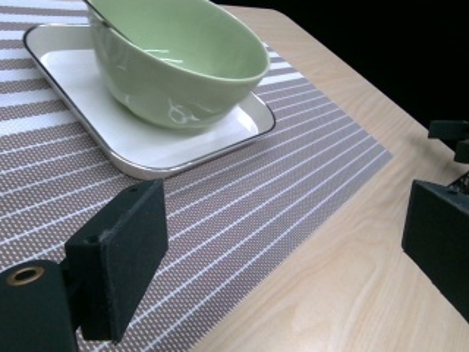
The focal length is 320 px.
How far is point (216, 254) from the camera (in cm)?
18.7
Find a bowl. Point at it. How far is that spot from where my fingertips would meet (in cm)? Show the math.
Where the fingertips would meet: pixel (285, 197), depth ≈ 11.4 cm
Bowl: pixel (183, 56), depth ≈ 27.5 cm
Forward = object depth - fingertip depth = 27.5 - 11.4 = 16.1 cm
Right of the fingertips ≈ -7.4 cm
Down from the fingertips ≈ -11.1 cm
Distance = √(forward² + right² + down²) = √(16.1² + (-7.4)² + (-11.1)²) = 20.9 cm
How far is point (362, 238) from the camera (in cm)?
25.5
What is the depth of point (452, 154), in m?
0.477
